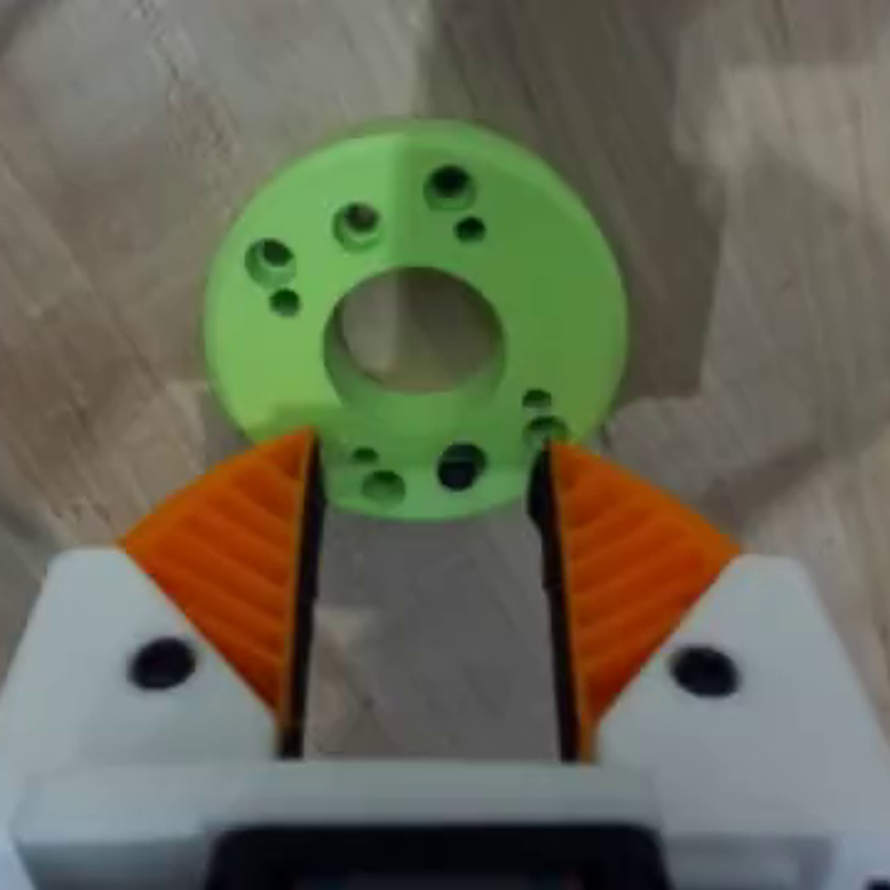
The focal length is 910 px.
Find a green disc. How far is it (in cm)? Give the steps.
Pixel: (421, 196)
Edge pixels: (310, 426), (557, 179)
Size in pixels = sqrt((557 - 310)**2 + (426 - 179)**2) = 349 px
True size ~ 7.4 cm
Depth = focal length * true size / size in pixels = 910 * 7.4 / 349 = 19.3 cm
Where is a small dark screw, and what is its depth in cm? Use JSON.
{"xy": [164, 658], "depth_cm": 14.6}
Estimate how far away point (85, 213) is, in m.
0.196
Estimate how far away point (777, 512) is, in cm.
22.9
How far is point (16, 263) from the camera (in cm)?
20.2
